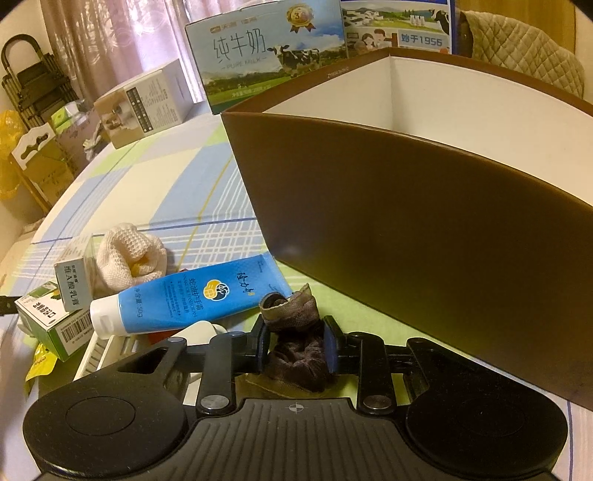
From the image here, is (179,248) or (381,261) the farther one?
(179,248)

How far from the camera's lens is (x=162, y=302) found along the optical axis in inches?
6.54

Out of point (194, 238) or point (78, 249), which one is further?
point (194, 238)

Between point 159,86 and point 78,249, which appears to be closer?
point 78,249

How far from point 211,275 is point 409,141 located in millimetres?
158

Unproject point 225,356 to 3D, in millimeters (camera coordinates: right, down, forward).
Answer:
(-22, 31, 80)

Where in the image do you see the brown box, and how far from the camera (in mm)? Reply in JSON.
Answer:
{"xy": [408, 222], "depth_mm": 105}

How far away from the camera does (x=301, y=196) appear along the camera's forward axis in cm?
13.8

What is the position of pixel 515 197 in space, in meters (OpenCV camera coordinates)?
(0.068, -0.018, 0.065)

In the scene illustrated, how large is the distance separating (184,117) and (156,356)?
574mm

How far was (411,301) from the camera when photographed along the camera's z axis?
0.461 feet

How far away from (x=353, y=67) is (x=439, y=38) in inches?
11.79

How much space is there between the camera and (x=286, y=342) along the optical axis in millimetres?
125

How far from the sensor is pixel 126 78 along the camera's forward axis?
1.181 meters

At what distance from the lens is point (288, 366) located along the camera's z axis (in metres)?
0.116

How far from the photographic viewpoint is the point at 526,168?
0.224 m

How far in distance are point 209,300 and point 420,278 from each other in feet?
0.434

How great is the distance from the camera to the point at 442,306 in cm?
12.5
